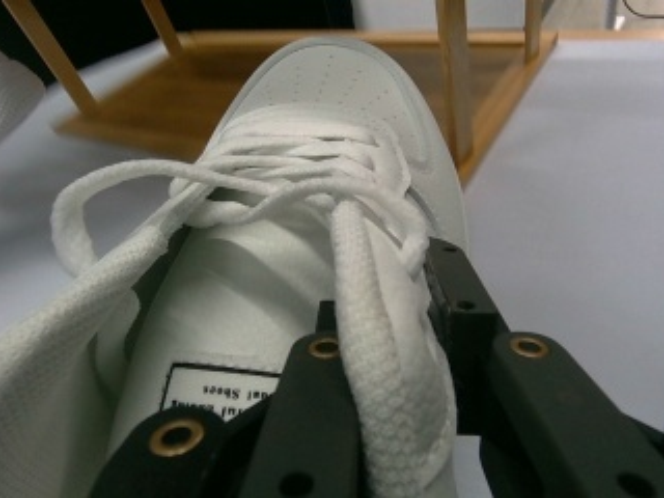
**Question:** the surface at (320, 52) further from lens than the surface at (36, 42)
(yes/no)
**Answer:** no

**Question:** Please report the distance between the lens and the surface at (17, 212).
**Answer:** approximately 16.0 in

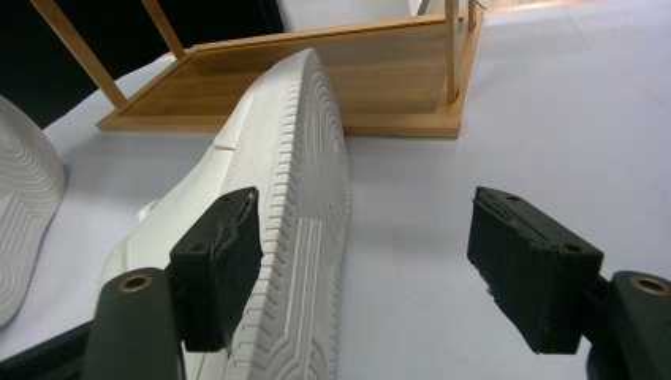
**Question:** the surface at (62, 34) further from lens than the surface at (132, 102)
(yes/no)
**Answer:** no

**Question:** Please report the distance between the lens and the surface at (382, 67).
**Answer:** approximately 14.7 in

